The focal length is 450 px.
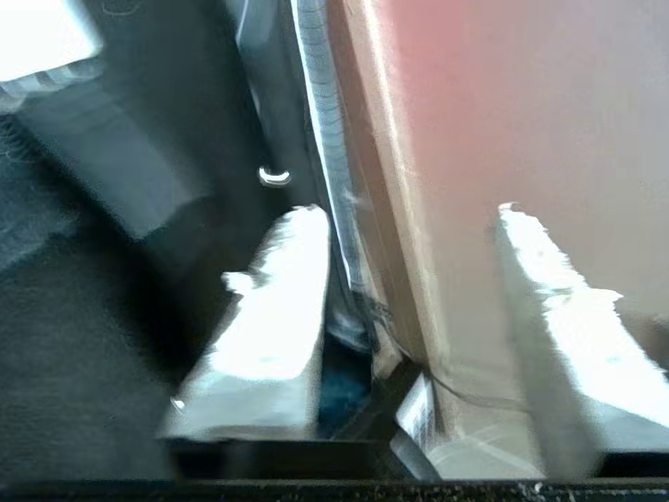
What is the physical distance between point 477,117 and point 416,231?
16.6 cm

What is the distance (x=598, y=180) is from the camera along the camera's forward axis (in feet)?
1.131

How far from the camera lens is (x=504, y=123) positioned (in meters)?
0.367

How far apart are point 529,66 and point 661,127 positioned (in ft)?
0.339

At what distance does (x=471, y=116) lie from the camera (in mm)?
382

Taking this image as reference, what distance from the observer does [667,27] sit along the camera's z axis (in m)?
0.258

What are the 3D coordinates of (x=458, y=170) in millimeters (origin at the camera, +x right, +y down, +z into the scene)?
(122, -79, 427)

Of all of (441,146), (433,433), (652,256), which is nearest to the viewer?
(652,256)

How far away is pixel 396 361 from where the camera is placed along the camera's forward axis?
0.680 metres

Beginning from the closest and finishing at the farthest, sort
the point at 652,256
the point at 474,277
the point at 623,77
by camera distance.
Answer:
the point at 623,77 → the point at 652,256 → the point at 474,277

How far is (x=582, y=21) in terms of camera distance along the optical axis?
0.285m

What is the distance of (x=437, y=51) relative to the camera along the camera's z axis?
1.196 feet

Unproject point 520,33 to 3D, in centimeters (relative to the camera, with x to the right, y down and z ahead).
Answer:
(13.7, -15.9, 31.5)

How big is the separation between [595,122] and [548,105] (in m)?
0.037

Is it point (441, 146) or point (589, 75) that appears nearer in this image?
point (589, 75)

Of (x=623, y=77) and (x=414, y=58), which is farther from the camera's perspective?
(x=414, y=58)

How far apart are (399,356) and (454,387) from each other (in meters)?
0.104

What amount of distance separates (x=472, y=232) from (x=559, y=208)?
10.3cm

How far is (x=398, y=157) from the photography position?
45.6 cm

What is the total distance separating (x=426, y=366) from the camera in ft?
2.194

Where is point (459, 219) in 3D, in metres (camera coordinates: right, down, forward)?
(0.135, -0.033, 0.468)

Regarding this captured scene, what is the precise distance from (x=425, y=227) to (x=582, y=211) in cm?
17.6
